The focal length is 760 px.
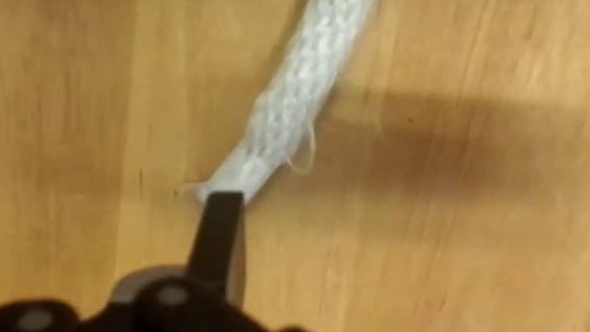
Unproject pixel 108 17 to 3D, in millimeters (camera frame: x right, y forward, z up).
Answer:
(-54, 221, 43)

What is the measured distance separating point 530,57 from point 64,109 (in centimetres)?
14.2

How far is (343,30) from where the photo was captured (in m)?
0.216

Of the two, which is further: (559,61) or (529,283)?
(529,283)

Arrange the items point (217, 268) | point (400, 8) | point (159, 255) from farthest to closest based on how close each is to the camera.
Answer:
point (159, 255) → point (400, 8) → point (217, 268)

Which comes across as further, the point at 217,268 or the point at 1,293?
the point at 1,293

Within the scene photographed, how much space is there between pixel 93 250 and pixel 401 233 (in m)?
0.099

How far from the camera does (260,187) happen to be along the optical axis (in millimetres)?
240

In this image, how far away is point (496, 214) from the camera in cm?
24.8

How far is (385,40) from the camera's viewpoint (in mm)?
228

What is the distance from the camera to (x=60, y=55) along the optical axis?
22.4cm

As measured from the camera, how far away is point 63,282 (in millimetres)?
247

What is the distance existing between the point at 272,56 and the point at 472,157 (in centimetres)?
7.2

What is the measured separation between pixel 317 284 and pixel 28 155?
100 millimetres

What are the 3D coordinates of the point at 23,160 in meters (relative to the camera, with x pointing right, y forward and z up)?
(-0.082, 0.233, 0.002)

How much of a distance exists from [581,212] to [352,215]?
0.076 meters

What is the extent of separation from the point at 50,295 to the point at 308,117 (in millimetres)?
102

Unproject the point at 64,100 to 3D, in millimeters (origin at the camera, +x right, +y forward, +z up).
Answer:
(-69, 228, 20)

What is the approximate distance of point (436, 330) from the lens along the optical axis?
26.0cm

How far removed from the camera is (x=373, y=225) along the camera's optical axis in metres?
0.247

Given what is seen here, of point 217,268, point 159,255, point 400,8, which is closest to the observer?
point 217,268

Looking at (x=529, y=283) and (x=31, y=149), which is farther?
(x=529, y=283)

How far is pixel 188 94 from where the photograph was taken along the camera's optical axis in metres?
0.230
